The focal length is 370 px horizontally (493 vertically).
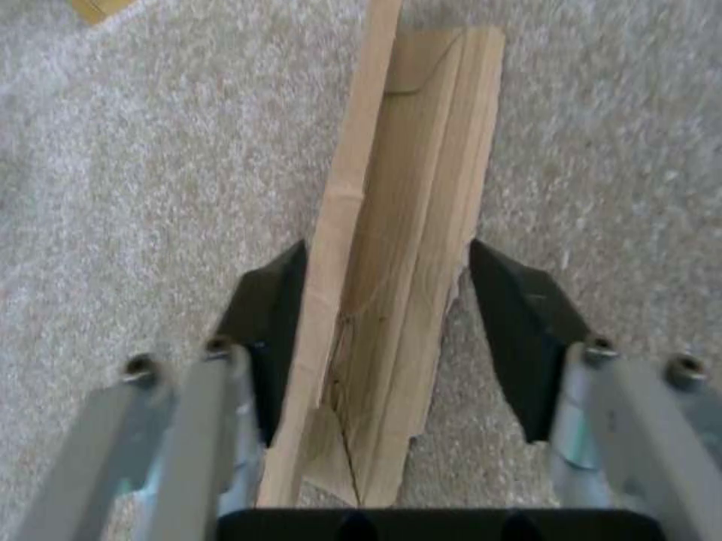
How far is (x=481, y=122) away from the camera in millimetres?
201

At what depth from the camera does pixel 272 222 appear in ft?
0.770

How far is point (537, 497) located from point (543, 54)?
0.173m

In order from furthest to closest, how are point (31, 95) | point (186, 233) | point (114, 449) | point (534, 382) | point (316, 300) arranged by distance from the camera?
1. point (31, 95)
2. point (186, 233)
3. point (316, 300)
4. point (534, 382)
5. point (114, 449)

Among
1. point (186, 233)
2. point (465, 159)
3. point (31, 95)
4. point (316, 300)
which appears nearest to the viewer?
point (316, 300)

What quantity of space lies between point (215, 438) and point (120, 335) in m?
0.247

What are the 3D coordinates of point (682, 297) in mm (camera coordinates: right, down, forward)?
(146, 9, 163)

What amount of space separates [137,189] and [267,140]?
114mm

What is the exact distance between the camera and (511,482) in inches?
6.79

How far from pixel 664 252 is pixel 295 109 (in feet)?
0.704

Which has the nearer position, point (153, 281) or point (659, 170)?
point (659, 170)

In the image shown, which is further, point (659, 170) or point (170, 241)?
point (170, 241)

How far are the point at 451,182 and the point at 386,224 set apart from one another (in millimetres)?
39

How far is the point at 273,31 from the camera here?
10.25 inches

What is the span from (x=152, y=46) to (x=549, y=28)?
0.973ft

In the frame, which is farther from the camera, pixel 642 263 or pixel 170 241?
pixel 170 241

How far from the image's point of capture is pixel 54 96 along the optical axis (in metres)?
0.328

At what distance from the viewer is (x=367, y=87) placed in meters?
0.174

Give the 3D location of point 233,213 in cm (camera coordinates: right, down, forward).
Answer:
(-8.6, -2.9, 24.6)

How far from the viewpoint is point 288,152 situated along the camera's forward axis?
0.788 feet

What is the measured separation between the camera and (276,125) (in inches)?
9.71

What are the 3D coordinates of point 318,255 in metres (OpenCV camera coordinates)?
(-0.019, -0.005, 0.163)

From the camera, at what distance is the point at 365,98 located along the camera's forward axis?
0.173 metres
